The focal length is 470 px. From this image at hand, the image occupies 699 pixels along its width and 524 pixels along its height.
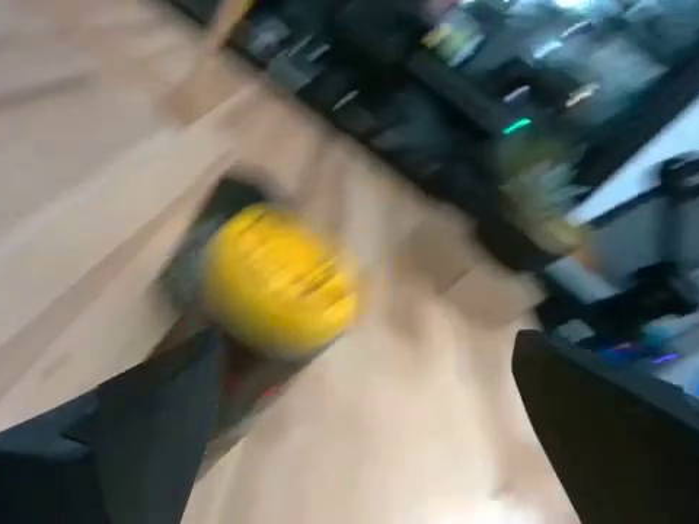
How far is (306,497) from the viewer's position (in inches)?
8.61

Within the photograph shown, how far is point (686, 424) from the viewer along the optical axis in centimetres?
6.4

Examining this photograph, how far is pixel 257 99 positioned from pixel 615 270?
2.998 ft

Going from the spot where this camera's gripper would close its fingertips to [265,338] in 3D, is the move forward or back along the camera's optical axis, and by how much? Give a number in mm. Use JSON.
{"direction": "forward", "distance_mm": 23}

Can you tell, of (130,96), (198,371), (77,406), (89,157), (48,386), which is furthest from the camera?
(130,96)

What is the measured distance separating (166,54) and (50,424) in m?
0.540

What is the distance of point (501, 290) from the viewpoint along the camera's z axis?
473mm

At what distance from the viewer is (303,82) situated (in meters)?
0.662

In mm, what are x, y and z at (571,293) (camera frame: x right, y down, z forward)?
(317, 45, 699)

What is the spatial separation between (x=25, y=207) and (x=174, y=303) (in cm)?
9.4

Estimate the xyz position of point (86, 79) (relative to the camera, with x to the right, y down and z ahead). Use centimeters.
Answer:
(-21.5, -15.0, 37.0)

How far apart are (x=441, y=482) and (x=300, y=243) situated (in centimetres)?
20.1

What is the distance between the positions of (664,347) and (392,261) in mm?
510

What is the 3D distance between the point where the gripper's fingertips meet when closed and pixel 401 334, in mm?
279

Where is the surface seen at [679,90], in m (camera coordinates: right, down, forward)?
(0.440, -0.229, 0.662)

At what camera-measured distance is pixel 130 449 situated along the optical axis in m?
0.063

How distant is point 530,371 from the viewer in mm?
100

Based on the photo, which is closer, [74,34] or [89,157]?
[89,157]

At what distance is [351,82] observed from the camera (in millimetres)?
664

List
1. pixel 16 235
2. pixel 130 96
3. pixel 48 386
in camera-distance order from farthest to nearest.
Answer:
pixel 130 96 → pixel 16 235 → pixel 48 386

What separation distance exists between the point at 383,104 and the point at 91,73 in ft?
1.351

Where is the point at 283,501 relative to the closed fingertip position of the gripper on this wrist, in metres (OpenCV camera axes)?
(-0.032, 0.088, 0.100)

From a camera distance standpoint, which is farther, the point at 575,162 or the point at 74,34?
the point at 575,162

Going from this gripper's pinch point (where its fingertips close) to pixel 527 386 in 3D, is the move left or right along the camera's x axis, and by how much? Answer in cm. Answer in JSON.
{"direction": "right", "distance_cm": 3.5}

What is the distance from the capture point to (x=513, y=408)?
40.6 cm

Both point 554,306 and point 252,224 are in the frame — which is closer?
point 252,224

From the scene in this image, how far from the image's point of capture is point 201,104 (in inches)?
18.67
